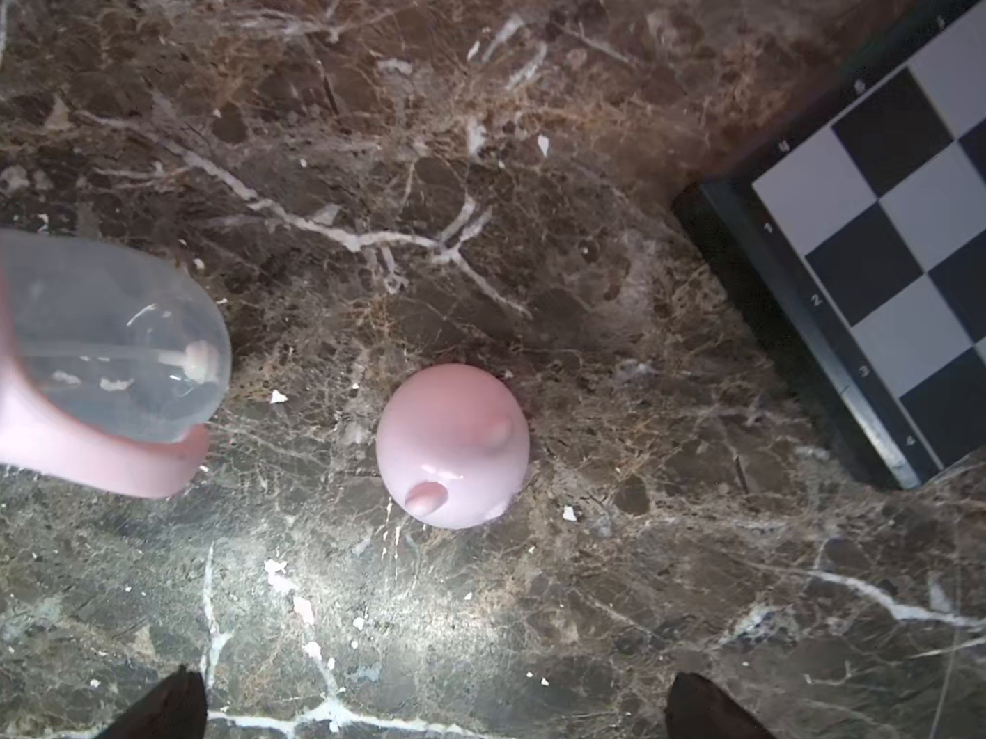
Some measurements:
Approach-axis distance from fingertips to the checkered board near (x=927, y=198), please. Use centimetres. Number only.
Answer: 13.4
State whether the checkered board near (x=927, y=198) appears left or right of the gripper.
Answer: right
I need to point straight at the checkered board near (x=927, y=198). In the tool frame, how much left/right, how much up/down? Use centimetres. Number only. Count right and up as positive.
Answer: 18.6, 8.2
